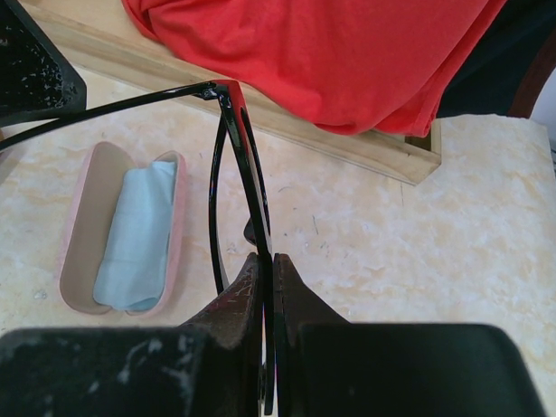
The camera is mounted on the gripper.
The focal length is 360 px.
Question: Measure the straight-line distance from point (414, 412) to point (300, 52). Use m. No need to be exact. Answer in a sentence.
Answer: I'd say 0.41 m.

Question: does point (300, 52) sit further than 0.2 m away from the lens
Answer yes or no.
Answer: Yes.

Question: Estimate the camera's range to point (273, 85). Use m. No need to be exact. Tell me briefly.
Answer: Around 0.41 m.

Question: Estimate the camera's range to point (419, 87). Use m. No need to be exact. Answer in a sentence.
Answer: The depth is 0.30 m.

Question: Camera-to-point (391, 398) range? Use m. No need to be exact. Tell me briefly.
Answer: Approximately 0.03 m.

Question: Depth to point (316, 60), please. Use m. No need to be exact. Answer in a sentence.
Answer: That's 0.38 m.

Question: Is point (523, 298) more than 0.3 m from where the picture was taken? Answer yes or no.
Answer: Yes.

